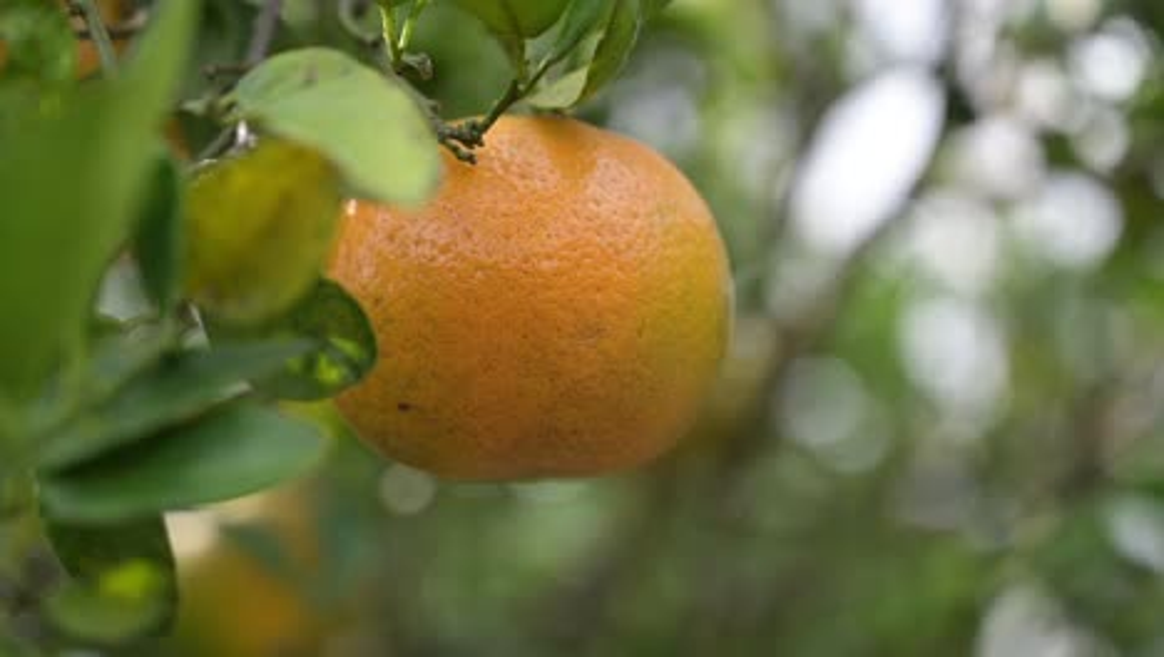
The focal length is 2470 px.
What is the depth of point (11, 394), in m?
0.34
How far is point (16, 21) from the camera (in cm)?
45.3
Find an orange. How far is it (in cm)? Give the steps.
Pixel: (535, 307)
Endpoints: (341, 396), (715, 227)
Size in pixels = √((715 − 341)² + (396 − 227)²) = 410 px
Actual size ≈ 8.0 cm
Depth = focal length × actual size / size in pixels = 2470 × 8.0 / 410 = 48.2 cm
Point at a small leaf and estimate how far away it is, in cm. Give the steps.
Pixel: (187, 466)
Endpoints: (43, 503), (317, 434)
Size in pixels = √((317 − 43)² + (503 − 434)²) = 283 px
Actual size ≈ 4.2 cm
Depth = focal length × actual size / size in pixels = 2470 × 4.2 / 283 = 36.7 cm
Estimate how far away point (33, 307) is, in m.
0.33
